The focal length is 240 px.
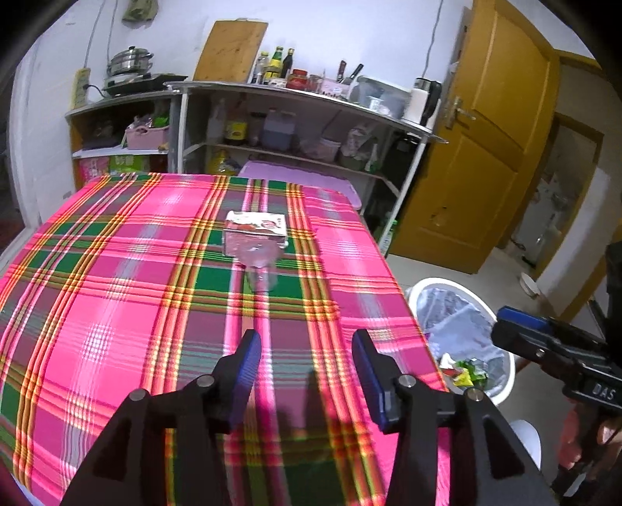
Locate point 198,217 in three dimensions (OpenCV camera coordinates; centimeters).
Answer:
(-15.9, -7.9, 31.5)

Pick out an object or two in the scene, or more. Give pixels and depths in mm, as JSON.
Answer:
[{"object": "table", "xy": [117, 296], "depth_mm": 184}, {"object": "plastic box", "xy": [255, 230], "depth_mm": 259}]

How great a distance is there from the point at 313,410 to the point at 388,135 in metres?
1.41

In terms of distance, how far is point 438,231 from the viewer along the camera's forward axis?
124.4 centimetres

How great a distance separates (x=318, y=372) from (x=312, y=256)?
157mm

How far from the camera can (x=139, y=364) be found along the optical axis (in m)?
0.15

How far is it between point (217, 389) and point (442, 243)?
150.9cm

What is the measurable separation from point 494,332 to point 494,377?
0.31m

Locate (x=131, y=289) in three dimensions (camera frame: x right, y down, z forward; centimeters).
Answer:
(-18.1, 1.7, 19.7)

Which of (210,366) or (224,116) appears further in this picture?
(224,116)

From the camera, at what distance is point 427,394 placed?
66 millimetres

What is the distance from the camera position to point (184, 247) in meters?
0.26

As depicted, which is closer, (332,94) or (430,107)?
(430,107)

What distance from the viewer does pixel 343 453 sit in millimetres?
137

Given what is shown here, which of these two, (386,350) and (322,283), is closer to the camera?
(386,350)

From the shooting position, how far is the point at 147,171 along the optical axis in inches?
34.92

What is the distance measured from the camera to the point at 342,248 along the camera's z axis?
336 millimetres

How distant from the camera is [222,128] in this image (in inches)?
39.55
